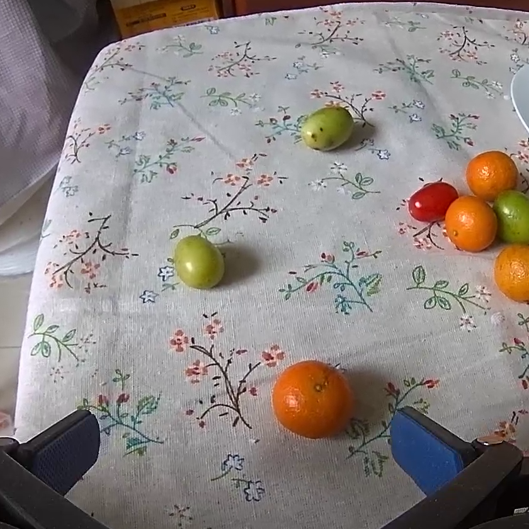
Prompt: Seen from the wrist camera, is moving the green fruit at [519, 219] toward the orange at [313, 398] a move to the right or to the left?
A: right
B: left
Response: B: left

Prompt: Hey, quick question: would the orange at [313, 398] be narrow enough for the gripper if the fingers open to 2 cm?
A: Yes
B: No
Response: B: No

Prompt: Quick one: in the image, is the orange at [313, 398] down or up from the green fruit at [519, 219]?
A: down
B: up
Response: A: down

